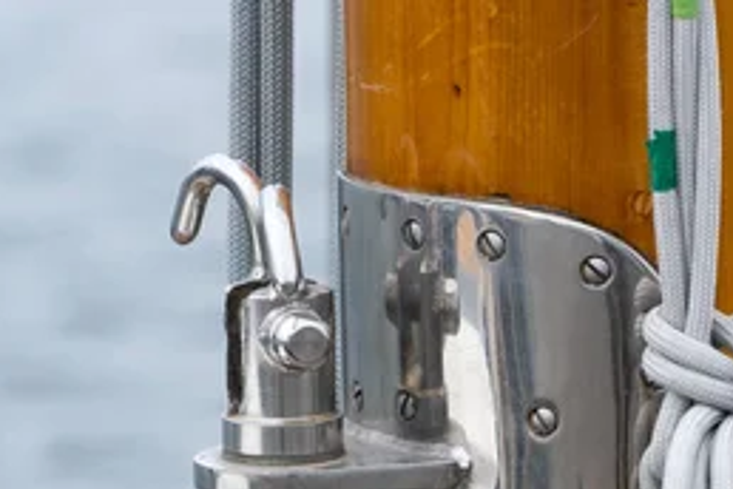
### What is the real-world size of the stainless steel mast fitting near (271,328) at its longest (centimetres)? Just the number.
12.1

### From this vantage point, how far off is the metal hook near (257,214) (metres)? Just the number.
1.827

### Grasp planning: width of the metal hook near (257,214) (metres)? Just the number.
0.041

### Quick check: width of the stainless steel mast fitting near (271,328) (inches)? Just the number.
1.6

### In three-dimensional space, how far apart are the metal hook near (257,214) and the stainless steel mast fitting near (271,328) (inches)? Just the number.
2.1

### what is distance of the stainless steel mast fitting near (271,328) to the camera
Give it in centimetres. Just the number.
180.2

